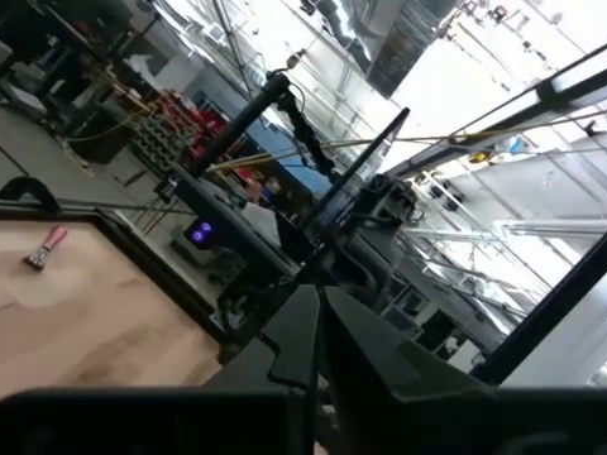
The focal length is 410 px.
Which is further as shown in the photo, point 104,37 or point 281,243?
point 104,37

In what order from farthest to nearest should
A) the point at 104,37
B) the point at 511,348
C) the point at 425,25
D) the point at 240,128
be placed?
1. the point at 104,37
2. the point at 425,25
3. the point at 240,128
4. the point at 511,348

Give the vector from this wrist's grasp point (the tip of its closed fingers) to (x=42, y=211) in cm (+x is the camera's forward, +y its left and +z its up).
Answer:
(47.9, 39.5, 4.4)

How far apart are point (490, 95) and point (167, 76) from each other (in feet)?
10.160

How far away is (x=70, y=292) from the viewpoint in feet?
1.641

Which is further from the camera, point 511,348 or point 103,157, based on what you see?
point 103,157

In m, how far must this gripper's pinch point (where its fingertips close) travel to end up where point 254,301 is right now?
0.728

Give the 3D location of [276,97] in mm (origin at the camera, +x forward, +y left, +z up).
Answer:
(1164, 79, 368)

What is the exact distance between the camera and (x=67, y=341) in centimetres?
42.1

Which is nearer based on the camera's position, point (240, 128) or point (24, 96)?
point (240, 128)

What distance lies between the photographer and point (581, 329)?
10.147 ft

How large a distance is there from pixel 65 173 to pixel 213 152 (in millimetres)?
2426

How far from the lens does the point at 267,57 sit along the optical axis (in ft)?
13.833

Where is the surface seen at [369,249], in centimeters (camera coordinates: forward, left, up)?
(44.0, -7.0, -2.4)

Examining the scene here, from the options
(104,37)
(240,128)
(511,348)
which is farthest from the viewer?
(104,37)

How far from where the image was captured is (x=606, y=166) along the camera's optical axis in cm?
300.5

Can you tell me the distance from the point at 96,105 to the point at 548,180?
3.976 meters

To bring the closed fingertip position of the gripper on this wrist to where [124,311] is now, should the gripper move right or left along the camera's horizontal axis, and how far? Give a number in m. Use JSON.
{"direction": "left", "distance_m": 0.256}

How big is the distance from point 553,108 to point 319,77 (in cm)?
261.8

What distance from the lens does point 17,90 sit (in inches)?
130.55

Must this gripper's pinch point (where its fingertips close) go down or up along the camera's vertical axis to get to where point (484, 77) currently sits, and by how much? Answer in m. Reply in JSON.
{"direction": "up", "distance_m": 1.127}

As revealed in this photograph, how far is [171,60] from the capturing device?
424.7cm

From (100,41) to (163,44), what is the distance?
2.322 ft

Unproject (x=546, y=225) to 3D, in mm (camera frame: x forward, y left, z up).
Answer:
(3745, -2168, 16)

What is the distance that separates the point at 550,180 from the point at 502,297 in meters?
1.390

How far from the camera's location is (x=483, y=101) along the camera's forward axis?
327.4cm

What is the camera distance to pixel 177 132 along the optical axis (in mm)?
4111
